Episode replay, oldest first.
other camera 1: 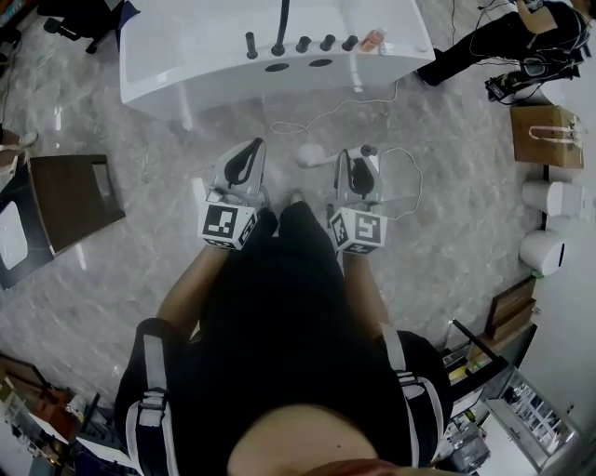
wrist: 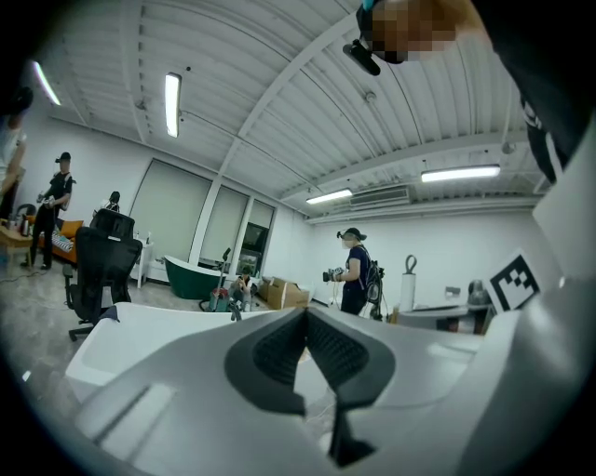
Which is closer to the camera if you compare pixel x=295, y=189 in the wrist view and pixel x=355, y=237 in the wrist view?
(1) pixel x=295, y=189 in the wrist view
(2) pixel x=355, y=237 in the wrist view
2
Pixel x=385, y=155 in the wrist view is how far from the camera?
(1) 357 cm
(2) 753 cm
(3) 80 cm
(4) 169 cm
4
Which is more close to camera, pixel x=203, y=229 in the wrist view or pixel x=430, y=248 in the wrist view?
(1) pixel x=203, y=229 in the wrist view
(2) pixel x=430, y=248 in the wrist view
2
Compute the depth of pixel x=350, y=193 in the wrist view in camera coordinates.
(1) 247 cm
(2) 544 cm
1
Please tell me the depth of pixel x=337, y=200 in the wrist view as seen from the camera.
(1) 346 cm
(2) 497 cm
1
